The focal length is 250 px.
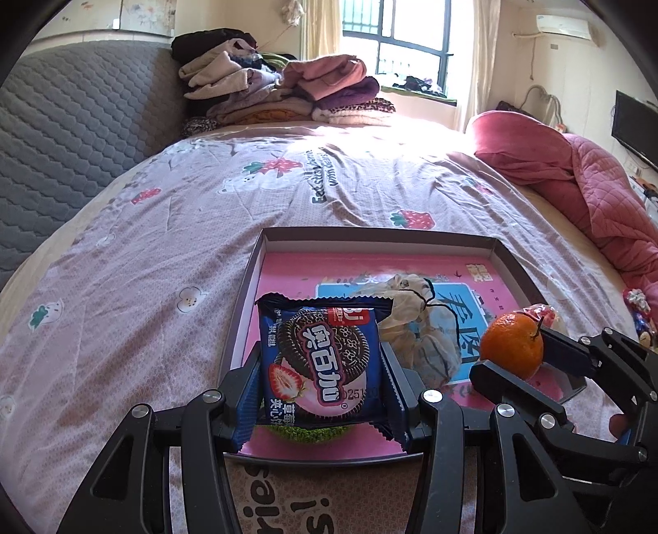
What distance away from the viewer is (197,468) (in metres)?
0.045

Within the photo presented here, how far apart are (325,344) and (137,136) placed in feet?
3.272

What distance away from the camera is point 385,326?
16.3cm

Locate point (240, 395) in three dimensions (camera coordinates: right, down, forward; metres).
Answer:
(-0.029, 0.039, 0.078)

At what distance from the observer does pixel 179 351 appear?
0.181 m

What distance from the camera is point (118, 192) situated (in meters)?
0.410

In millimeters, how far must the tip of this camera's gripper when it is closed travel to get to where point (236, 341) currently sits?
81

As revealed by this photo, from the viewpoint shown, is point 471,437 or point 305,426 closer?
point 471,437

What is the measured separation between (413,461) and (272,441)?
0.093 m

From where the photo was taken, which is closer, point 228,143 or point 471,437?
point 471,437

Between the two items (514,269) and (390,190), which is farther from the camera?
(390,190)

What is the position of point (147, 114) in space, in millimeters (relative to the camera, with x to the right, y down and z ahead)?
(-675, -634, 624)

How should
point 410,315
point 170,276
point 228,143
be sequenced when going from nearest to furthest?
1. point 410,315
2. point 170,276
3. point 228,143

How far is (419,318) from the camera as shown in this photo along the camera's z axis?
0.175 m

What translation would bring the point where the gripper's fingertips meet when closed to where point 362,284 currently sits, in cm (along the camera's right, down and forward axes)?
(3.7, -3.3, 11.8)

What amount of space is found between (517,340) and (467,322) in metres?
0.133

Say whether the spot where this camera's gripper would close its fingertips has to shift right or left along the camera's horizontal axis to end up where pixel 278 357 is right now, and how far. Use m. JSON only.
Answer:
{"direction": "left", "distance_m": 0.019}

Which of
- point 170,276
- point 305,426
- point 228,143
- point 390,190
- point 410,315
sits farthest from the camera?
point 228,143

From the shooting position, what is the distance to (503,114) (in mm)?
526

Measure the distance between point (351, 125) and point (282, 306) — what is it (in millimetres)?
1049

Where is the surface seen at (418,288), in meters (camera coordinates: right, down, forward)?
(0.071, 0.005, 0.184)

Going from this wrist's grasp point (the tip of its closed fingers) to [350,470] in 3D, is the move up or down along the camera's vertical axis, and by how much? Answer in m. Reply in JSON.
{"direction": "down", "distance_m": 0.083}

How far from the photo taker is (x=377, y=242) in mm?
281

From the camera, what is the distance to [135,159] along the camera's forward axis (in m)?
0.617

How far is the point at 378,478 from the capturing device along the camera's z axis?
0.394 feet

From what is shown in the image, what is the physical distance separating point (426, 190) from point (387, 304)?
38.5cm

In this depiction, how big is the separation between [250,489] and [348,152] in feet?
2.009
